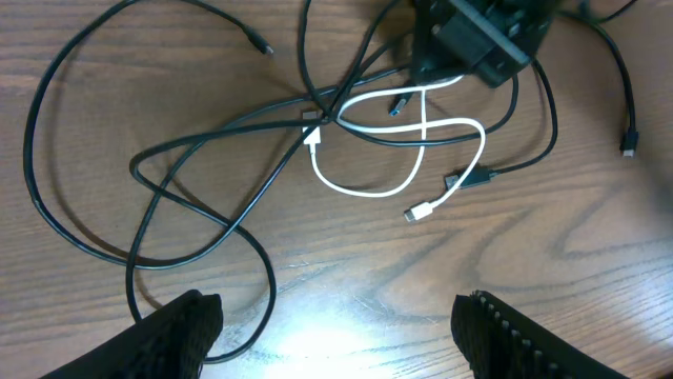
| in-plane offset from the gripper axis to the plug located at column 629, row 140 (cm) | 30.0 right / 3.6 down |
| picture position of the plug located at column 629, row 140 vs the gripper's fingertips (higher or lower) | higher |
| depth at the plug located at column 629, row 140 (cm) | 35.0 |
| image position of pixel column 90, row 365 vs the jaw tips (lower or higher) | lower |
